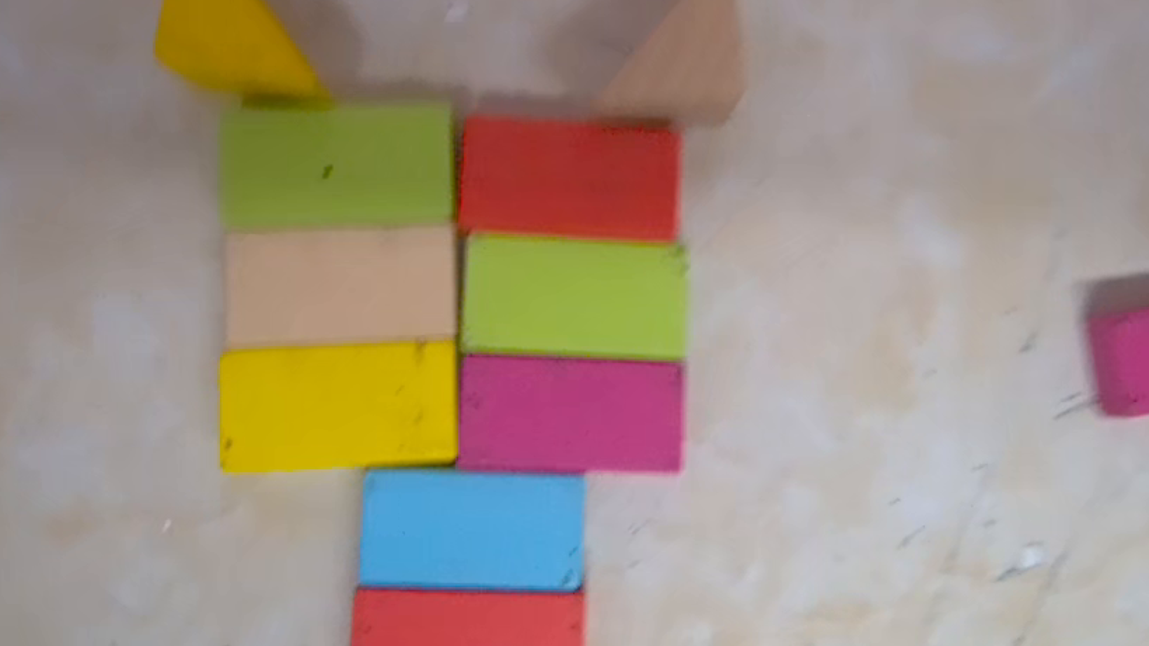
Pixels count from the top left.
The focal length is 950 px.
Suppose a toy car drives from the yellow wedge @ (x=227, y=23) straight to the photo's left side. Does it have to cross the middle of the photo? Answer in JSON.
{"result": "no"}
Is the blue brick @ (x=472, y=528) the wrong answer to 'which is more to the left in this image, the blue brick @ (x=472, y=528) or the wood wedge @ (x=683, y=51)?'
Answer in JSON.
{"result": "no"}
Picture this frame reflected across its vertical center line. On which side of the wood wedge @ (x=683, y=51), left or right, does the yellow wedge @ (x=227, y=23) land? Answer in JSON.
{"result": "right"}
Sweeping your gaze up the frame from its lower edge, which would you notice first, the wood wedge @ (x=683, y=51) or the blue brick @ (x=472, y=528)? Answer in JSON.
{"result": "the blue brick"}
